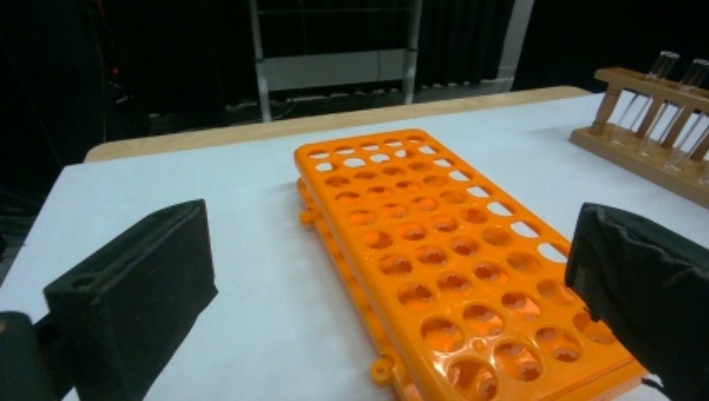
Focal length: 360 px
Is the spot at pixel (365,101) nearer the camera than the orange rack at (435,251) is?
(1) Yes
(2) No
(2)
